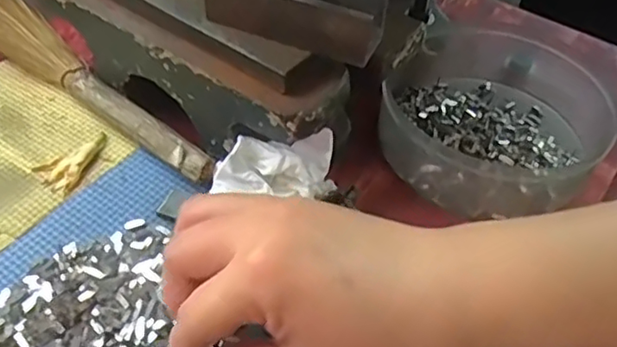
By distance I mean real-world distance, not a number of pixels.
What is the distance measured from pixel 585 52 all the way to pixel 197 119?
315 millimetres

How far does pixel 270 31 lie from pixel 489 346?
18.4 centimetres

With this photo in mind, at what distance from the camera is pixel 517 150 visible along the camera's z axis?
384mm

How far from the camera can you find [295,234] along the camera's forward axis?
22.2 cm

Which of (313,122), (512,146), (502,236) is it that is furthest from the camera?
(512,146)

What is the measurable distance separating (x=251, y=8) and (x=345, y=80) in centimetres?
6.1

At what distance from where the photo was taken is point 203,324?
22.8cm

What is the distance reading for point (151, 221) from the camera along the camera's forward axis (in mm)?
327

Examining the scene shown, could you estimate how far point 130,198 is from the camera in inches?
13.42

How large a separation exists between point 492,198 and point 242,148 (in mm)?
148

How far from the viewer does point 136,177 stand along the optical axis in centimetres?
35.1

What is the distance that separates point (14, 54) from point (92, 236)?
16.7cm

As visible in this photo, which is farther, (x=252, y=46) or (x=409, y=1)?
(x=409, y=1)

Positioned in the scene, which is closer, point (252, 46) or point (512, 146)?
point (252, 46)

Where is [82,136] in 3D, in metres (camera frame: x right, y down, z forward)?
(-0.137, -0.022, 0.371)

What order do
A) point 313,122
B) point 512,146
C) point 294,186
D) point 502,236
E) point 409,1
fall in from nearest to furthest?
point 502,236 → point 313,122 → point 294,186 → point 512,146 → point 409,1

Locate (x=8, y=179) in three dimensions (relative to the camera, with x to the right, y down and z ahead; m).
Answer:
(-0.170, 0.004, 0.345)

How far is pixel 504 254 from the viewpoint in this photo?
24.8 cm

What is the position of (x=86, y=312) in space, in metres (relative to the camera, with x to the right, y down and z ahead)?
(-0.102, 0.064, 0.281)

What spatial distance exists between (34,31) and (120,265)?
20.9 cm

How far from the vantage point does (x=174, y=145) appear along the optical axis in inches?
13.55

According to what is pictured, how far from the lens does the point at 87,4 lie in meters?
0.36

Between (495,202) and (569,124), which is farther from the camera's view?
(569,124)
